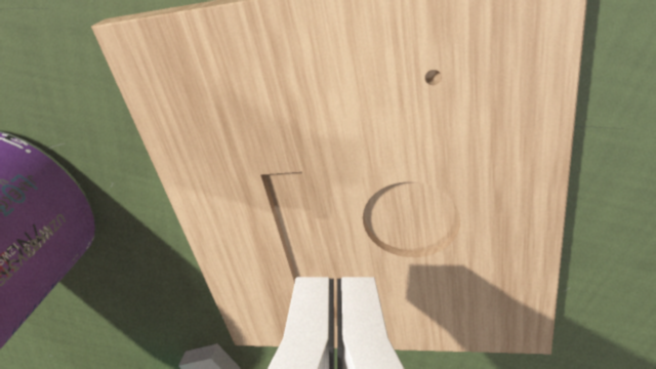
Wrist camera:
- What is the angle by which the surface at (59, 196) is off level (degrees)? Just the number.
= 90
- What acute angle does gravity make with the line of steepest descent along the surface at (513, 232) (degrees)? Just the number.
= 90
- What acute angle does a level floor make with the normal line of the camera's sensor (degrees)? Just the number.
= 54
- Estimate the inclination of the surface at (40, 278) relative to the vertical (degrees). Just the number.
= 0
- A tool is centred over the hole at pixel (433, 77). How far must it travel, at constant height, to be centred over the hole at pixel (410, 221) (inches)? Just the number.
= 2
